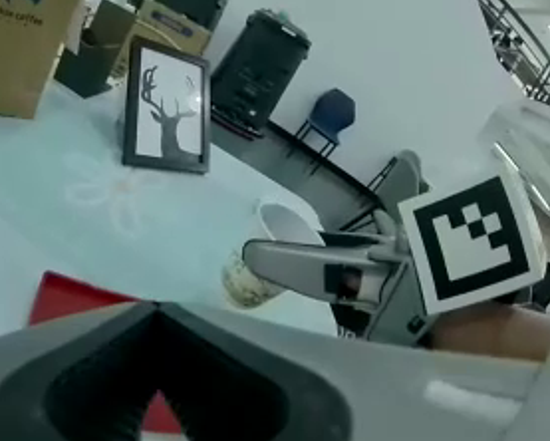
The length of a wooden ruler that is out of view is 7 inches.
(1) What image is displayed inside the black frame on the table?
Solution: A deer with antlers
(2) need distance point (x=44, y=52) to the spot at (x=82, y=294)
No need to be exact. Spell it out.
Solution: twenty-eight centimetres
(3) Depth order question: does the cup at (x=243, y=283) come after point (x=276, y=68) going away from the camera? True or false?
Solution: false
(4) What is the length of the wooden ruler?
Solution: 7 inches
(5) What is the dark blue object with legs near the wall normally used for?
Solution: It is normally used for sitting on.
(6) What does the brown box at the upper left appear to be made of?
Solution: Cardboard
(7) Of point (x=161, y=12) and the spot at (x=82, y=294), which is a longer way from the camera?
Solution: point (x=161, y=12)
